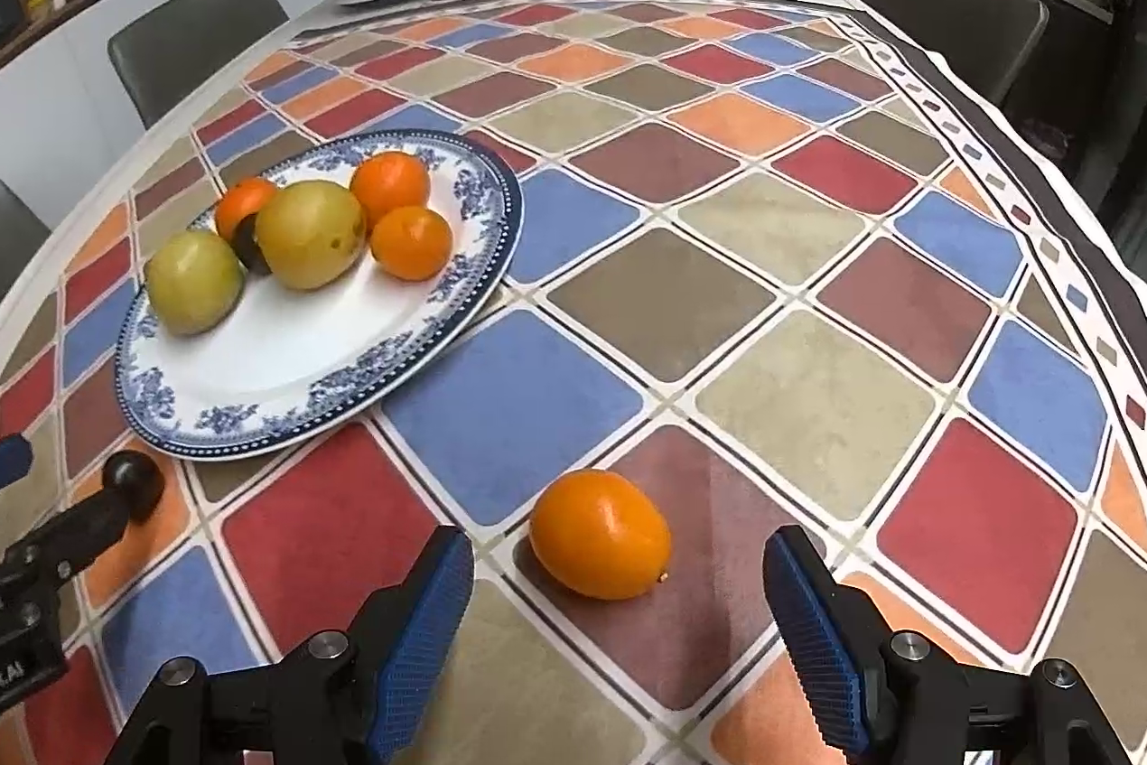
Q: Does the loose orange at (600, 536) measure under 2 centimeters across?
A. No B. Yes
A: A
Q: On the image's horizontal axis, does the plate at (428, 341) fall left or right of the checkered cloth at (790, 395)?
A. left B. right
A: A
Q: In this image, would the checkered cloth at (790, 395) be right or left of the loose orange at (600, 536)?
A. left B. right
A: B
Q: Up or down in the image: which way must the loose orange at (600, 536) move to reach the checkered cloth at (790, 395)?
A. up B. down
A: A
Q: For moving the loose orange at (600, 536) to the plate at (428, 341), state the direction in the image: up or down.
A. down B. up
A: B
